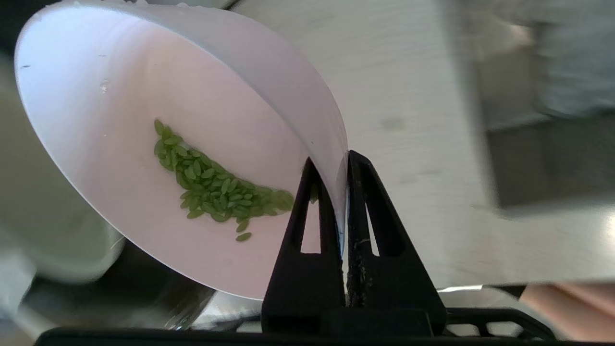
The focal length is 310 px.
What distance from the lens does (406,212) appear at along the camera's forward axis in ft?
1.269
